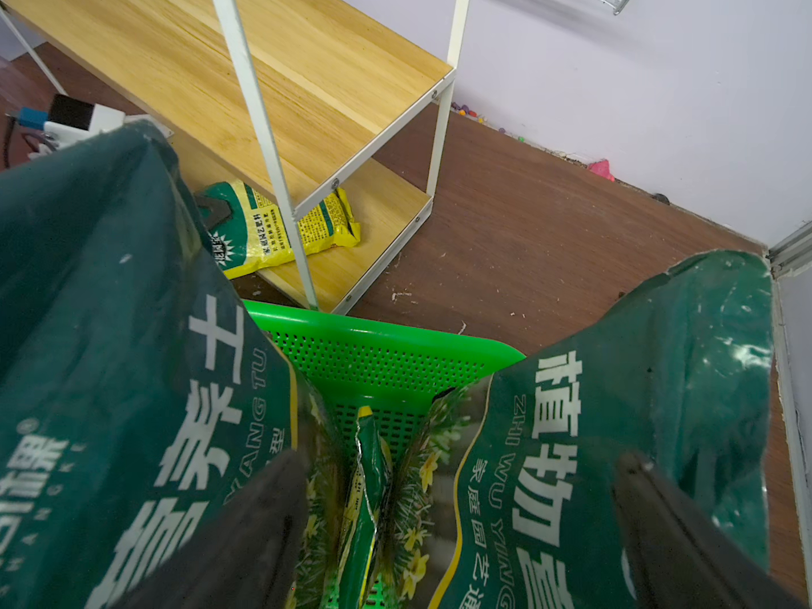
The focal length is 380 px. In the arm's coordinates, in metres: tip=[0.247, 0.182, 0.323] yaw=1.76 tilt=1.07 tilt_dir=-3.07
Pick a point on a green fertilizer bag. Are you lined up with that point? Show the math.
Green fertilizer bag: pixel (106, 396)
Going straight down, the gripper lands at: (399, 511)
Gap right in the picture ~ -0.096 m
Gap up in the picture ~ 0.017 m
Picture right, in the arm's axes = (cos(yaw), sin(yaw)) = (cos(1.76), sin(1.76)) = (-0.188, 0.982)
Picture up, in the arm's axes = (-sin(yaw), cos(yaw)) = (-0.982, -0.188)
Move = gap right * picture right + gap up * picture up = -0.096 * (-0.188, 0.982) + 0.017 * (-0.982, -0.188) = (0.001, -0.097) m
New position = tip + move = (0.247, 0.182) + (0.001, -0.097) = (0.248, 0.085) m
Length of the move = sqrt(0.001**2 + (-0.097)**2) = 0.097 m
Lined up (within 0.02 m)? 0.097 >= 0.02, so no
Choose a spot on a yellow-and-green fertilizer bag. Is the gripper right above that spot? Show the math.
Yellow-and-green fertilizer bag: pixel (243, 219)
Going straight down, the gripper lands at: (399, 511)
Gap right in the picture ~ -0.174 m
Gap up in the picture ~ 0.233 m
Picture right, in the arm's axes = (cos(yaw), sin(yaw)) = (cos(1.76), sin(1.76)) = (-0.188, 0.982)
Picture up, in the arm's axes = (-sin(yaw), cos(yaw)) = (-0.982, -0.188)
Move = gap right * picture right + gap up * picture up = -0.174 * (-0.188, 0.982) + 0.233 * (-0.982, -0.188) = (-0.196, -0.215) m
New position = tip + move = (0.247, 0.182) + (-0.196, -0.215) = (0.051, -0.033) m
Length of the move = sqrt((-0.196)**2 + (-0.215)**2) = 0.291 m
Lined up (within 0.02 m)? 0.291 >= 0.02, so no
